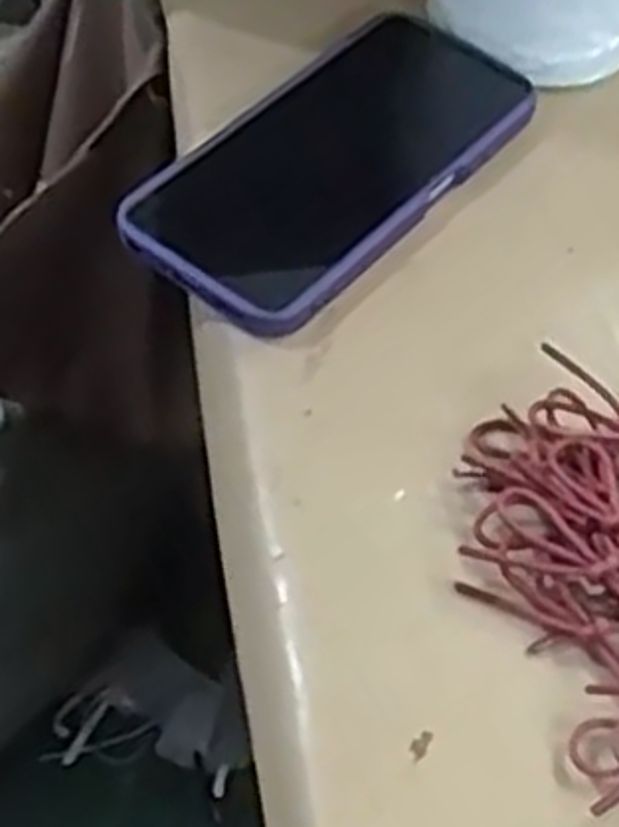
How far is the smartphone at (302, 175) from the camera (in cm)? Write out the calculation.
Edges: (182, 289), (466, 45)
Real span across the line of sight ≈ 14.0 cm
Span in pixels = √((466 − 182)² + (289 − 45)²) = 374 px
Focal length ≈ 1290 px
Depth = focal length × real span ÷ span in pixels = 1290 × 14.0 ÷ 374 = 48.3 cm
